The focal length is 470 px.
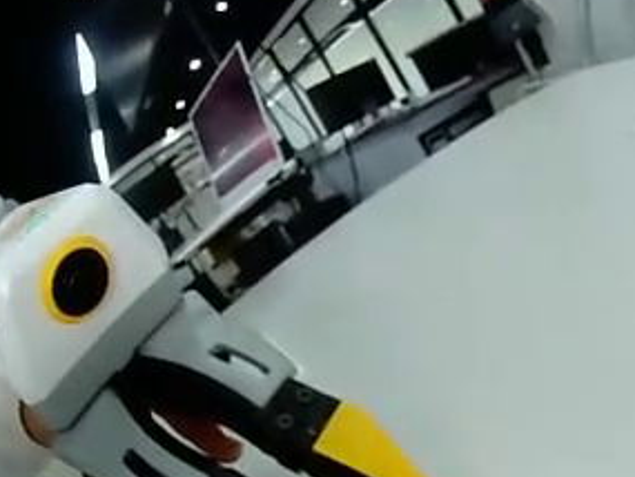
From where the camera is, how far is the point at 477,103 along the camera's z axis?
7.041 feet

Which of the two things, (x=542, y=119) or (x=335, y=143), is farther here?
(x=335, y=143)

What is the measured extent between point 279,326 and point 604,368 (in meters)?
0.331

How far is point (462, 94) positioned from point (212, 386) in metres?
2.208

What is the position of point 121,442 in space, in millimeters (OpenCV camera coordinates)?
(-72, 65, 144)

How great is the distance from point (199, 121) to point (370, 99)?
6.314ft

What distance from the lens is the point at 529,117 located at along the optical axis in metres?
0.720

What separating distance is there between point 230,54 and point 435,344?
0.697 metres

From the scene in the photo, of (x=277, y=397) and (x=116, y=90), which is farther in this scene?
(x=116, y=90)

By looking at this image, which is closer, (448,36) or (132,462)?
(132,462)

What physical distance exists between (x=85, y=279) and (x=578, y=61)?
8.200 ft

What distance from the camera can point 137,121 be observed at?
3.262ft

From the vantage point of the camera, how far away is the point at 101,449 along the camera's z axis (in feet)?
0.466

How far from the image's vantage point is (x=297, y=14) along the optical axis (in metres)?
4.421

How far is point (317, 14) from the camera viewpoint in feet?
14.220

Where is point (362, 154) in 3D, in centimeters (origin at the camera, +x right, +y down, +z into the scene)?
(21.4, -42.8, 239.1)

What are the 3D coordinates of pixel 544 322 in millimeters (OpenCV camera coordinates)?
(112, 40, 212)

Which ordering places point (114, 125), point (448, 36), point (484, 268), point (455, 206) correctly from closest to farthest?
point (484, 268) < point (455, 206) < point (448, 36) < point (114, 125)

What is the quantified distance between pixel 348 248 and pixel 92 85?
3627 millimetres

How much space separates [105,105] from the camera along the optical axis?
4093 millimetres

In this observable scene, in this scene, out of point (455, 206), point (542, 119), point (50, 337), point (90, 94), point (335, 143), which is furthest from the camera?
point (90, 94)

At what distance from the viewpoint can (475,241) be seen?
35.5 centimetres

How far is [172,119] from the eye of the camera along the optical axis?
5.465 metres
